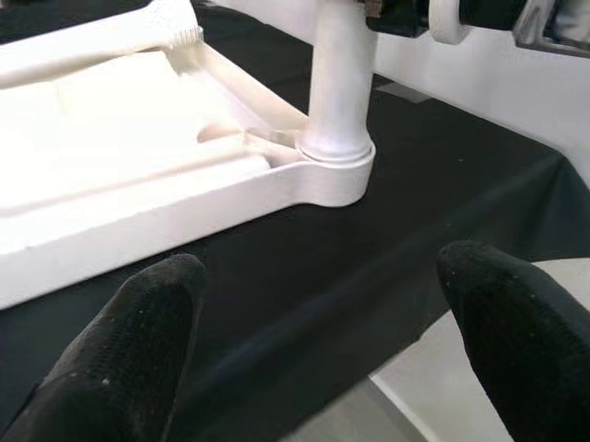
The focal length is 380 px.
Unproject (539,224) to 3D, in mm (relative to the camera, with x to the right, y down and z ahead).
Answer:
(241, 0, 375)

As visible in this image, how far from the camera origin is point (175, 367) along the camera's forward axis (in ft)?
0.250

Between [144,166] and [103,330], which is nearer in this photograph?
[103,330]

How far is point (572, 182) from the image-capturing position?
35.5 cm

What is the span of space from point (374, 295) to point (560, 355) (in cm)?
18.2

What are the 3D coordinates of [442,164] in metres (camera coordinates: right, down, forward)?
(0.123, -0.050, 0.319)

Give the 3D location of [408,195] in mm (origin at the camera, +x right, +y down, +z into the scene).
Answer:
(84, -21, 285)

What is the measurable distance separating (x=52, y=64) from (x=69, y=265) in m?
0.273

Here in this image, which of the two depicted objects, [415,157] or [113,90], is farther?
[113,90]

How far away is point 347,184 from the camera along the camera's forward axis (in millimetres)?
251

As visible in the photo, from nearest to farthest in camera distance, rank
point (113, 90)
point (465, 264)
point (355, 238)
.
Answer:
point (465, 264)
point (355, 238)
point (113, 90)

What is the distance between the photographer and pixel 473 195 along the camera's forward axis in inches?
11.42

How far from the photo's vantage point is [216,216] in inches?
9.59

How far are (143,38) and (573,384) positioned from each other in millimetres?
464

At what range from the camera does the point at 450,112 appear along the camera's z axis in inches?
15.52

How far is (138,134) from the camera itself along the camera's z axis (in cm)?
33.0

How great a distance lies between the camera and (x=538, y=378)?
0.215 feet

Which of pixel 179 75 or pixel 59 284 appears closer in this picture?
pixel 59 284

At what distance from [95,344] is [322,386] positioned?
0.681ft

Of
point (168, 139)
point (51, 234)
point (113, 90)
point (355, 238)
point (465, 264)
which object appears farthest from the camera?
point (113, 90)

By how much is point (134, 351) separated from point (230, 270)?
16.8 centimetres

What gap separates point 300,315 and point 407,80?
0.368 m

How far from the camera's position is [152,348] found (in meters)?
0.068
